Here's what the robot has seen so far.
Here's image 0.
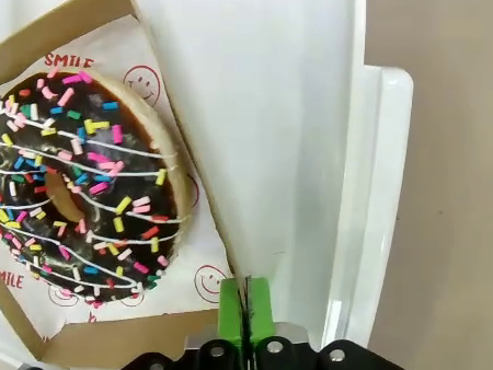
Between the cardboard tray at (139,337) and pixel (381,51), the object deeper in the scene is the cardboard tray at (139,337).
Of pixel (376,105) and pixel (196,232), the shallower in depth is pixel (376,105).
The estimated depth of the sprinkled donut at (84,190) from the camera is 4.9 inches.
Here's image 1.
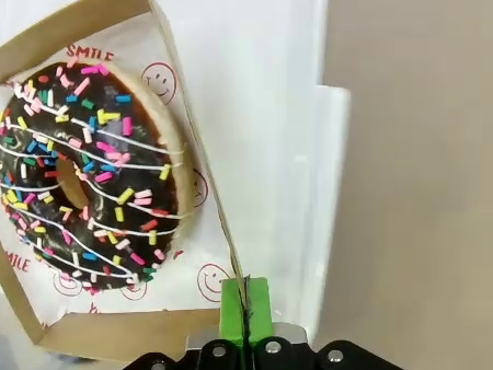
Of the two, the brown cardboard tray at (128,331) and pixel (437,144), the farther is pixel (437,144).
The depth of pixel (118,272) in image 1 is 6.0 inches.
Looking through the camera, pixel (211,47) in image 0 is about 5.4 inches away.
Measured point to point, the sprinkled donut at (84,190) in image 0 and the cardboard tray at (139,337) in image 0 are 3.2 inches apart.
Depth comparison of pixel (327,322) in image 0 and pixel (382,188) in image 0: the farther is pixel (327,322) in image 0.
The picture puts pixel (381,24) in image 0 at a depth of 5.1 inches.
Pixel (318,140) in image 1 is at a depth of 7.8 inches.
